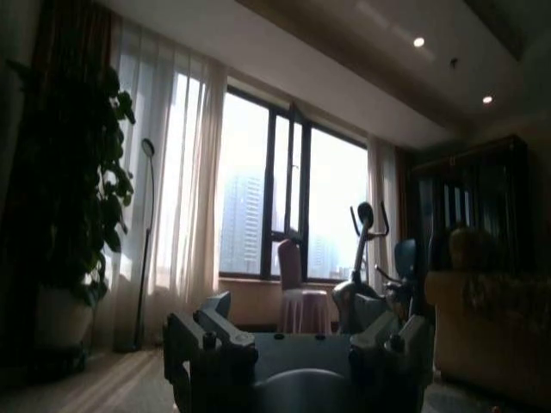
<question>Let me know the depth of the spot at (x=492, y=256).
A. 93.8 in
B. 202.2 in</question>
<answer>A.</answer>
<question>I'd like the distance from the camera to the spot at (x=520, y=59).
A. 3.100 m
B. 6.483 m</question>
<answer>A.</answer>
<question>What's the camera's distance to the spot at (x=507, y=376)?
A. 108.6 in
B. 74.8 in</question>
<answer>B.</answer>
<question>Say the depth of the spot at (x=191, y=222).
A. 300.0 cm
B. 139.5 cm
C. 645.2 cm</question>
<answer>A.</answer>
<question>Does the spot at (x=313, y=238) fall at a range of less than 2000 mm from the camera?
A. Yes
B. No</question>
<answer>B.</answer>
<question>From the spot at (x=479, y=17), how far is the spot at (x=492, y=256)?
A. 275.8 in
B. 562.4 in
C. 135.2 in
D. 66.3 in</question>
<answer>D.</answer>
